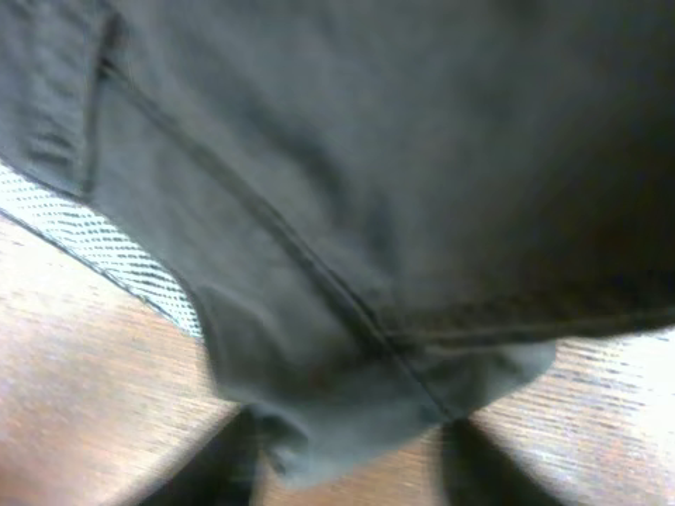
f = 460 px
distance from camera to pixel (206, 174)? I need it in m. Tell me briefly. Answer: Pixel (206, 174) sits 0.085 meters from the camera.
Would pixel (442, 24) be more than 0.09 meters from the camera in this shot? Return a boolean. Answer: false
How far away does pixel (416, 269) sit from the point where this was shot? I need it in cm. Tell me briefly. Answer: The distance from the camera to pixel (416, 269) is 8.2 centimeters.
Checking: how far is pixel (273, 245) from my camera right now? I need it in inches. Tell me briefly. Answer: Measured from the camera, pixel (273, 245) is 3.5 inches away.
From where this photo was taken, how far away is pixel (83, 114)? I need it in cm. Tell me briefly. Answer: Pixel (83, 114) sits 8.5 centimeters from the camera.
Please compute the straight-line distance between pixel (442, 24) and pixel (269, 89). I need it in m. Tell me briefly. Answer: A string stretched from pixel (442, 24) to pixel (269, 89) would measure 0.028 meters.
